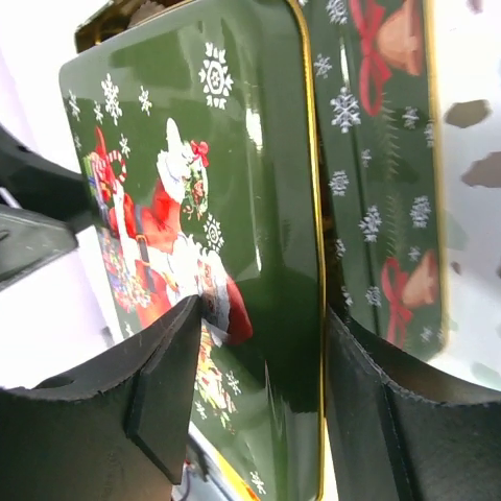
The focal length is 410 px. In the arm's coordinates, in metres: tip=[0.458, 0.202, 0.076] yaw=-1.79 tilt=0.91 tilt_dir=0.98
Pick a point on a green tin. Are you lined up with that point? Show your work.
Green tin: at (188, 106)
Spot straight below the gripper: (256, 306)
Error right in the image: about -0.017 m
Error up in the image: about 0.068 m
Image right, in the arm's axes = (cos(yaw), sin(yaw)) = (cos(-1.79), sin(-1.79)) = (-0.217, -0.976)
Image up, in the arm's axes = (-sin(yaw), cos(yaw)) = (0.976, -0.217)
Move = error right * image right + error up * image up = -0.017 * (-0.217, -0.976) + 0.068 * (0.976, -0.217) = (0.070, 0.002) m
New position = tip + move = (0.458, 0.202) + (0.070, 0.002) = (0.528, 0.204) m
Length of the move = sqrt(0.070^2 + 0.002^2) = 0.070 m
Lined up (within 0.02 m)? 0.070 >= 0.02, so no
